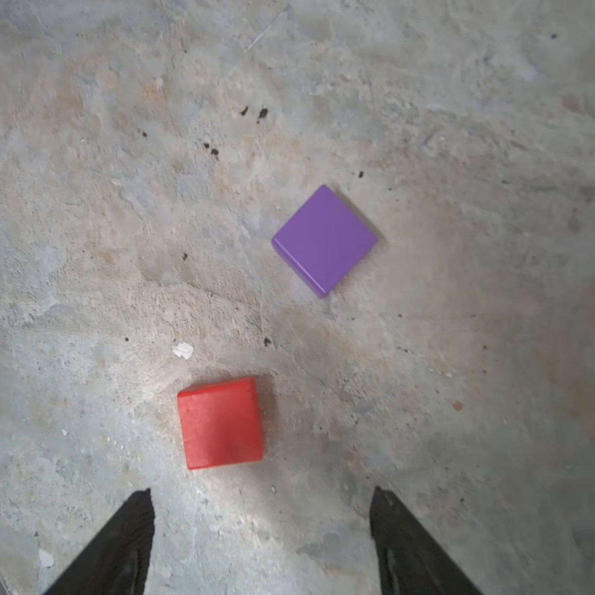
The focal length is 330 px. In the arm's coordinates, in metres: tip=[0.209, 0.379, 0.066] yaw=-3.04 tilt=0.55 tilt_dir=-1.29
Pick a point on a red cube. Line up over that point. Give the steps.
Red cube: pixel (221, 423)
Spot straight below the gripper: (270, 452)
Offset right in the image ≈ -0.019 m
Offset up in the image ≈ 0.015 m
Image right, in the arm's axes = (cos(yaw), sin(yaw)) = (cos(-3.04), sin(-3.04)) = (-0.995, -0.101)
Image up, in the arm's axes = (-sin(yaw), cos(yaw)) = (0.101, -0.995)
Move = offset right * image right + offset up * image up = -0.019 * (-0.995, -0.101) + 0.015 * (0.101, -0.995) = (0.020, -0.013) m
Goal = tip + move = (0.209, 0.379) + (0.020, -0.013) = (0.229, 0.366) m
Length of the move = sqrt(0.020^2 + (-0.013)^2) = 0.024 m
Already lined up (within 0.02 m)? 0.024 >= 0.02, so no
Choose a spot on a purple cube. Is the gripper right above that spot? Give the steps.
Purple cube: pixel (324, 240)
Spot straight below the gripper: (270, 452)
Offset right in the image ≈ 0.022 m
Offset up in the image ≈ 0.082 m
Image right, in the arm's axes = (cos(yaw), sin(yaw)) = (cos(-3.04), sin(-3.04)) = (-0.995, -0.101)
Image up, in the arm's axes = (-sin(yaw), cos(yaw)) = (0.101, -0.995)
Move = offset right * image right + offset up * image up = 0.022 * (-0.995, -0.101) + 0.082 * (0.101, -0.995) = (-0.014, -0.084) m
Goal = tip + move = (0.209, 0.379) + (-0.014, -0.084) = (0.195, 0.295) m
Length of the move = sqrt((-0.014)^2 + (-0.084)^2) = 0.085 m
Lined up (within 0.02 m)? 0.085 >= 0.02, so no
